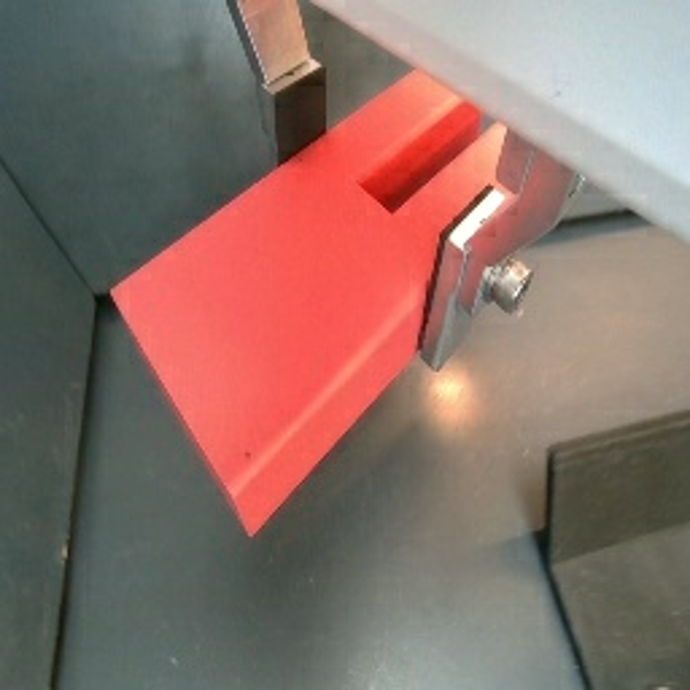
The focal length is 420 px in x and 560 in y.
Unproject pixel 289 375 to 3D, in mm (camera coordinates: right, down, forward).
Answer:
(-12, 6, 111)

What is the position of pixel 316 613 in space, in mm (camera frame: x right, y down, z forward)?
(-9, 84, 177)

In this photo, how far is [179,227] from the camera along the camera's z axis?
0.766ft

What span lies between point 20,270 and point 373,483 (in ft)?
0.610

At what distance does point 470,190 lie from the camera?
0.478 feet

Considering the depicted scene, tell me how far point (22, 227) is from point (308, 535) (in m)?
0.181

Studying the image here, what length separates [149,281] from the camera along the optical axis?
12.6 centimetres

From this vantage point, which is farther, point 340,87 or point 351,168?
point 340,87

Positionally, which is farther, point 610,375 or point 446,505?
point 610,375

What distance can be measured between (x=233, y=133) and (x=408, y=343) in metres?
0.154

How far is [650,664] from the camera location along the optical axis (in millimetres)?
168

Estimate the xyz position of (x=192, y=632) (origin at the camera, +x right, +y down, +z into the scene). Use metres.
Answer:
(-0.059, 0.087, 0.172)

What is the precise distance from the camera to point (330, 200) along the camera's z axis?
14.2cm

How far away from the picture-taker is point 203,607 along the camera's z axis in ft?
0.577

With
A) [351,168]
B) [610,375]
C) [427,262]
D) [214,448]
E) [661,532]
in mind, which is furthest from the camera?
[610,375]

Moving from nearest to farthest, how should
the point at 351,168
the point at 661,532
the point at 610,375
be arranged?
the point at 351,168 → the point at 661,532 → the point at 610,375

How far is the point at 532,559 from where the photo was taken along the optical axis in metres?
0.191

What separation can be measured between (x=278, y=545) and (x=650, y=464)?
0.166 meters

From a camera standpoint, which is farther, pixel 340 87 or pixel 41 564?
pixel 340 87

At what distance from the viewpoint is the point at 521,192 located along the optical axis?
10.3 centimetres

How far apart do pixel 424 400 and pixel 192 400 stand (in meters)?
0.144

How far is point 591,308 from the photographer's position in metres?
0.256

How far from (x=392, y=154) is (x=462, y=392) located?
111 mm
